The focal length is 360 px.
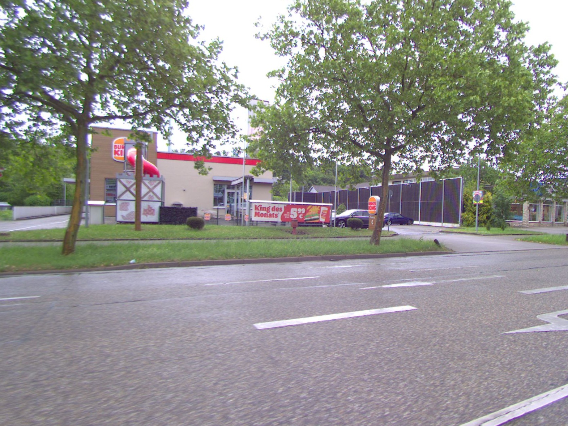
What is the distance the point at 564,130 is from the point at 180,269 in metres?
26.3

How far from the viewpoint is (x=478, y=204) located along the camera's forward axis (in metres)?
33.8

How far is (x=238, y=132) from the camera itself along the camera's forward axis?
1516cm

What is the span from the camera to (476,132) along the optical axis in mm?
13953

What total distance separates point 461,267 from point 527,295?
3.74m

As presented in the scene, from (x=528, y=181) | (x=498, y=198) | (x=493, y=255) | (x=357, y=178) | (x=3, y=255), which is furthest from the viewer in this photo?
(x=498, y=198)

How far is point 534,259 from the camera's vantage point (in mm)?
12112

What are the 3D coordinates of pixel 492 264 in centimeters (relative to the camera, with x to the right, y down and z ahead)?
(665, 159, 1092)

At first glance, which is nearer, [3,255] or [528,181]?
[3,255]

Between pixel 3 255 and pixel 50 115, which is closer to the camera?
pixel 3 255

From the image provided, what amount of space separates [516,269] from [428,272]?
2625mm

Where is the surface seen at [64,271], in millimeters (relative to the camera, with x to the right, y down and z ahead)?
(-5949, 1527, 10127)

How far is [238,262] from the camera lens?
11.8 meters

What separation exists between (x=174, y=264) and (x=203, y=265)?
95cm

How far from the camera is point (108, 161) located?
92.8ft

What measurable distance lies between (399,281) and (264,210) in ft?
46.4

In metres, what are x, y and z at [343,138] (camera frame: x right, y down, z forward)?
(2.58, -3.09, 15.20)

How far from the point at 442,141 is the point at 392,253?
24.8ft

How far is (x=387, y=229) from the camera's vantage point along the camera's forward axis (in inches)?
897

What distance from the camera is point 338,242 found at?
14.7 m

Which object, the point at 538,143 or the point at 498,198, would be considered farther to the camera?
the point at 498,198

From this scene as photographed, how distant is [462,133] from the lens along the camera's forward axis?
14.3 metres

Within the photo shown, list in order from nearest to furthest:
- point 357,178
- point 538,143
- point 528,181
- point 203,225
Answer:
point 357,178
point 203,225
point 538,143
point 528,181
